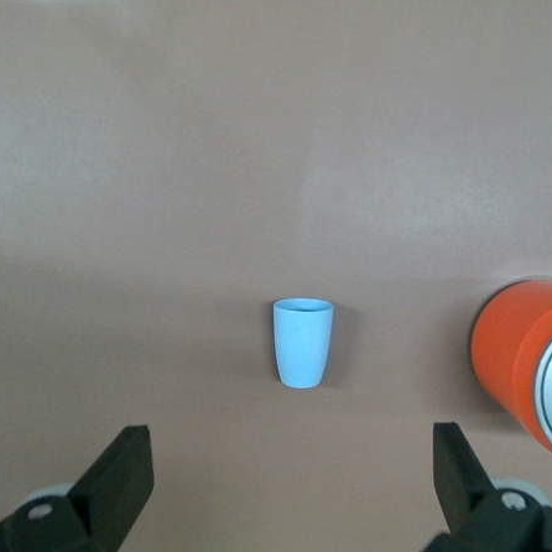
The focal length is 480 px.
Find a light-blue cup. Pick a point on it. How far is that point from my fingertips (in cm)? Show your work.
Where the fingertips would meet: pixel (293, 431), depth ≈ 16.4 cm
Light-blue cup: pixel (303, 319), depth ≈ 60.0 cm
Forward = object depth − fingertip depth = 60.0 − 16.4 = 43.6 cm
Right of the fingertips ≈ -1.6 cm
Down from the fingertips ≈ 1.9 cm
Total distance = √(forward² + right² + down²) = √(43.6² + (-1.6)² + 1.9²) = 43.7 cm
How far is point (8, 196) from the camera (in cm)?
68.1
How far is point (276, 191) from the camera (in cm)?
66.2
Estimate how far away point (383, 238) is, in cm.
65.7
